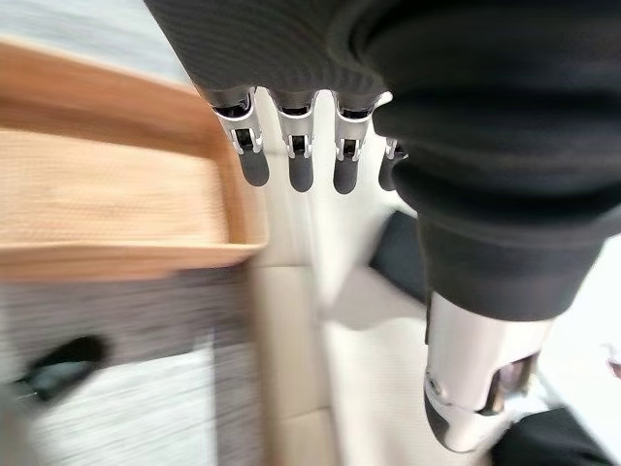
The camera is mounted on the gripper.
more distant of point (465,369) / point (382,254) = Point (382,254)
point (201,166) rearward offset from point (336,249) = 0.10 m
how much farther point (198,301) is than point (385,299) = 0.18 m
